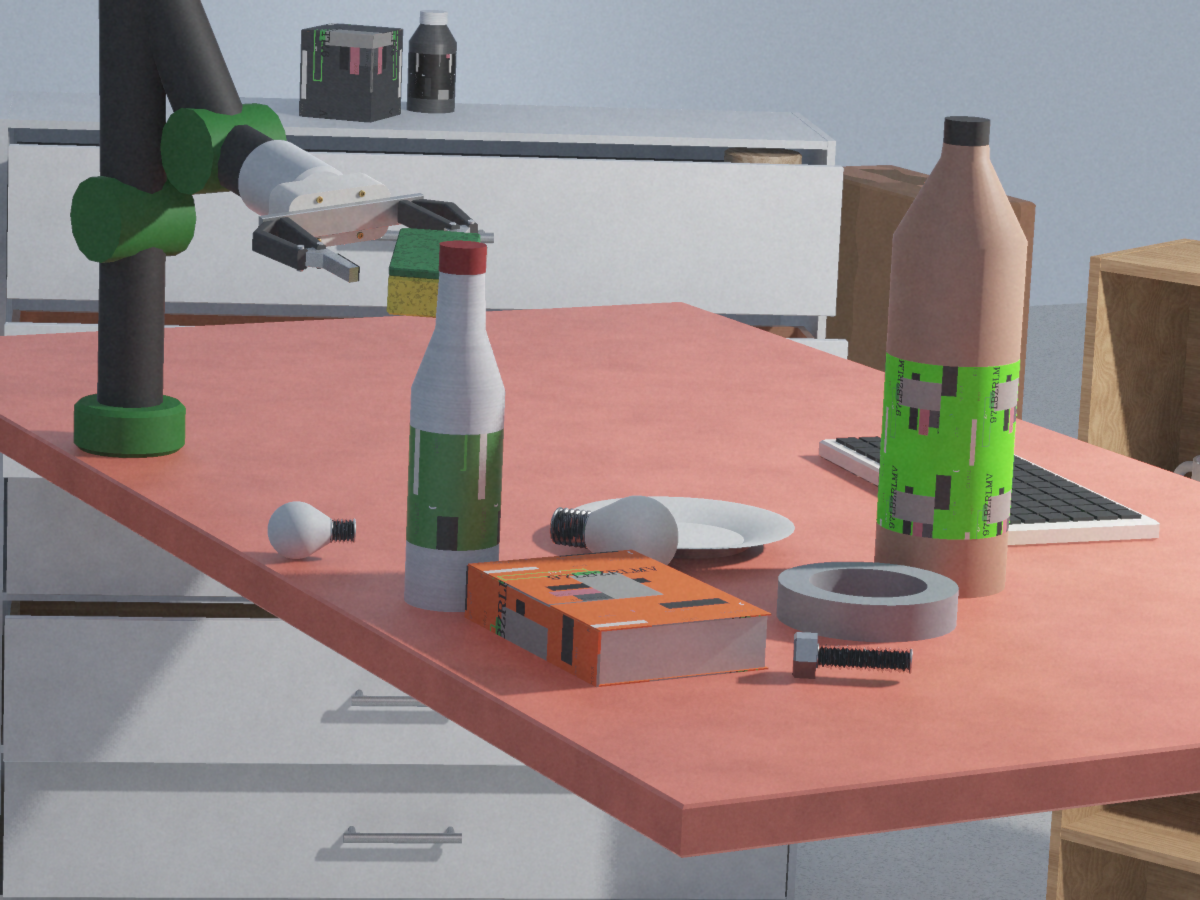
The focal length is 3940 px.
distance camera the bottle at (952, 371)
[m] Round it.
2.6
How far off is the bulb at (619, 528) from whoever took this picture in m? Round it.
2.6
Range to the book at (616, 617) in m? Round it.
2.4
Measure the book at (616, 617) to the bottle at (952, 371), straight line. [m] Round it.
0.3
